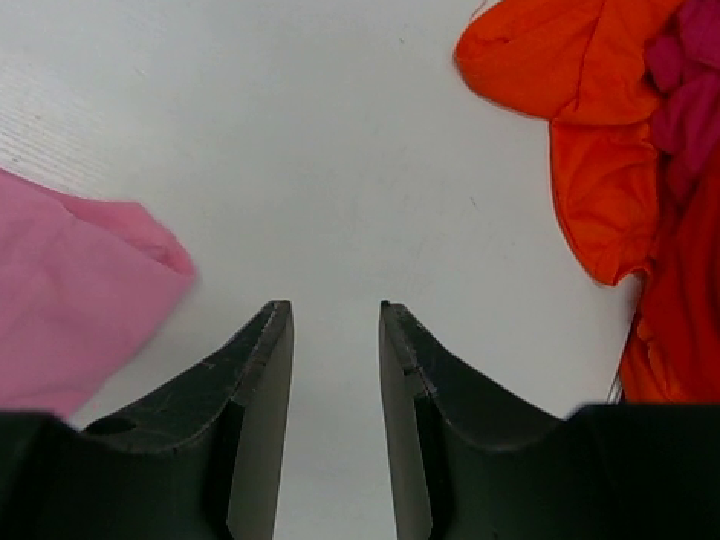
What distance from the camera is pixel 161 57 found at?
0.334 meters

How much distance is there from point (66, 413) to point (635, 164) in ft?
1.425

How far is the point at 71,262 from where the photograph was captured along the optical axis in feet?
1.051

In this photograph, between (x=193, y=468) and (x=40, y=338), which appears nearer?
(x=193, y=468)

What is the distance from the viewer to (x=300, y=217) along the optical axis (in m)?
0.376

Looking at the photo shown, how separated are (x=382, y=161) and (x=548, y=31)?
0.167 metres

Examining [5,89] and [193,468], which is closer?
[193,468]

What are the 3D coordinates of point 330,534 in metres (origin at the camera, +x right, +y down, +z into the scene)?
(-0.019, 0.169, 0.396)

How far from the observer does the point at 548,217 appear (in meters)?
0.457

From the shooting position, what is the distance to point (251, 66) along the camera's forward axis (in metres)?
0.356

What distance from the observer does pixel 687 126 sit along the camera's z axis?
0.433m

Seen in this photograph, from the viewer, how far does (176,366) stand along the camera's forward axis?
349mm

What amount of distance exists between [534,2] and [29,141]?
355 mm

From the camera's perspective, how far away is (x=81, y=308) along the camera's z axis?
0.324 metres

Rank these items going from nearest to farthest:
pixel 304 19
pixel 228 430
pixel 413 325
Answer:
pixel 228 430
pixel 413 325
pixel 304 19

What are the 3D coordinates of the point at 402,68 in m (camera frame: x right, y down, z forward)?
(0.029, -0.136, 0.400)

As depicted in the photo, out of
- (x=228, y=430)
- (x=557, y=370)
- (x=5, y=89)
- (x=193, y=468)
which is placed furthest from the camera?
(x=557, y=370)

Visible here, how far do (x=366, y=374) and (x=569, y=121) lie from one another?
23.5 cm

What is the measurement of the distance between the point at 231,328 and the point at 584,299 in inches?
10.87

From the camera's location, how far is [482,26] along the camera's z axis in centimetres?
42.0

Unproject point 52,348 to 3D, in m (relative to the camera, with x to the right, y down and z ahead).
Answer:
(-0.166, 0.042, 0.319)

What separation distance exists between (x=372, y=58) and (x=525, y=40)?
0.396ft

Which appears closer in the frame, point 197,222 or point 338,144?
point 197,222
